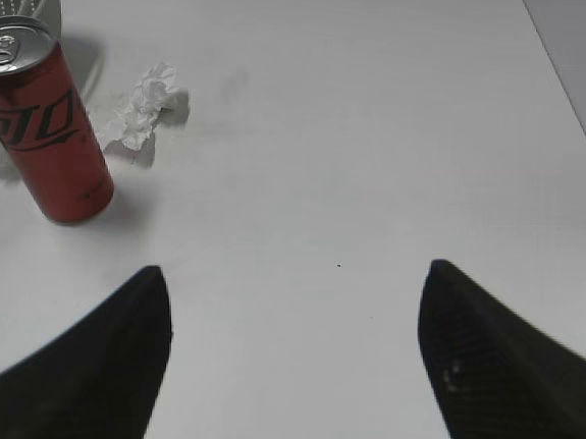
<question>Determine whether the spot at pixel (188, 257) or the spot at pixel (282, 78) is closer to the camera.</question>
<answer>spot at pixel (188, 257)</answer>
<question>What's the length of the vector from the spot at pixel (338, 236) to the spot at pixel (282, 78) in centimetres? Digits only.</question>
<answer>19.1</answer>
<question>The spot at pixel (495, 142) or the spot at pixel (49, 322), farther from camera?</question>
<answer>spot at pixel (495, 142)</answer>
<question>Is the spot at pixel (230, 97) or is the spot at pixel (512, 352) the farther one from the camera?</question>
<answer>spot at pixel (230, 97)</answer>
